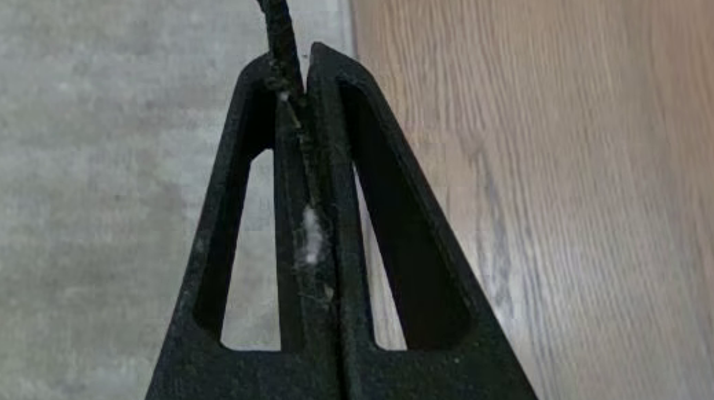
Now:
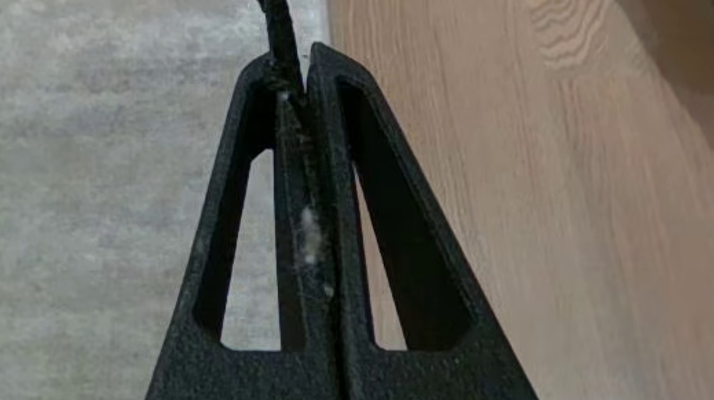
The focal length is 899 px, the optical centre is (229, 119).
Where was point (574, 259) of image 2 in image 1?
[607, 84]
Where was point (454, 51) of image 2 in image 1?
out of view
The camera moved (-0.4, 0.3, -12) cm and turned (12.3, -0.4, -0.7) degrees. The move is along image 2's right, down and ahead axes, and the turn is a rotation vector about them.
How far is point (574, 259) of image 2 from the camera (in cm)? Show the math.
Match in image 1: (607, 84)
Lens distortion: small
Corrected for the turn = (607, 84) rotated by (-12.3, 0.4, 0.7) degrees = (620, 284)
Parallax in x = 620 − 574 = 46 px
Pixels from centre = 620 − 229 = 391 px
Depth = (focal length × move right − pixels from centre × move ahead) ÷ parallax = (899 × (-0.4) − 391 × (-12)) ÷ 46 = (-359.6 − (-4692)) ÷ 46 = 4332.4 ÷ 46 = 94.2 cm
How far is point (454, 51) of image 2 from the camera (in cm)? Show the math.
Match in image 1: out of view, so can't triangulate
Estimated depth ≈ 114.4 cm
